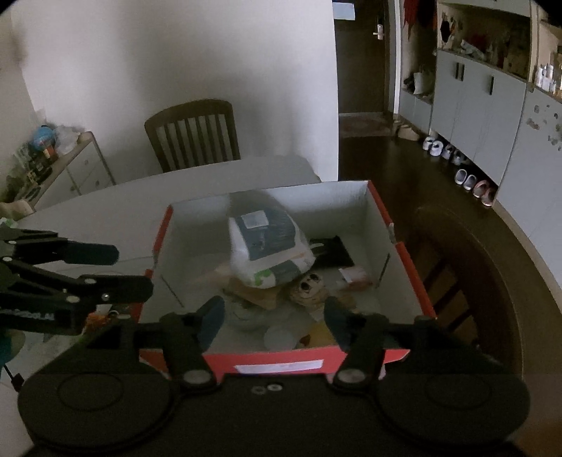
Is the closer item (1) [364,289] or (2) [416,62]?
(1) [364,289]

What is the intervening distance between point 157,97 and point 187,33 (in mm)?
340

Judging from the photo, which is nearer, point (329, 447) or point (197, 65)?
point (329, 447)

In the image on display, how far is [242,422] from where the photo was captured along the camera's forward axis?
1.65 inches

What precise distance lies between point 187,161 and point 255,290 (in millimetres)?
1164

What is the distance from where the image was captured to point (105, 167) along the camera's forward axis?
3.919 ft

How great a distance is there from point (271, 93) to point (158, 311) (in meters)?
1.13

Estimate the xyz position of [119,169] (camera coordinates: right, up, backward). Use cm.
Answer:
(-88.2, 40.4, -124.4)

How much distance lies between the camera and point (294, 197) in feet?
1.14

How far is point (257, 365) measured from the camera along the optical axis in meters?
0.21

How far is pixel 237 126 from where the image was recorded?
118.9cm

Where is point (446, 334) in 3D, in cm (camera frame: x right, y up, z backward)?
(6.4, -3.5, -7.8)

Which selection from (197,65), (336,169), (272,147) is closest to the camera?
(197,65)

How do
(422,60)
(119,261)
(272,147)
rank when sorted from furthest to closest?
(422,60)
(272,147)
(119,261)

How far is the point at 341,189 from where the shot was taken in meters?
0.34

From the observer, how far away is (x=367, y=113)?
104.21 inches

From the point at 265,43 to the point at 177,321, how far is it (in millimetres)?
1213

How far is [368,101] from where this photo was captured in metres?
2.55

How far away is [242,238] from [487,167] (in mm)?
2001

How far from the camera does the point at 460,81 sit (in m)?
1.36

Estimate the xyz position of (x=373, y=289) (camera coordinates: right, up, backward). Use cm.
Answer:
(13.1, -6.5, -33.4)

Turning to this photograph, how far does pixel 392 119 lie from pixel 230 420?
121.31 inches

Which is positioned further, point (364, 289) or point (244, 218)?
point (364, 289)
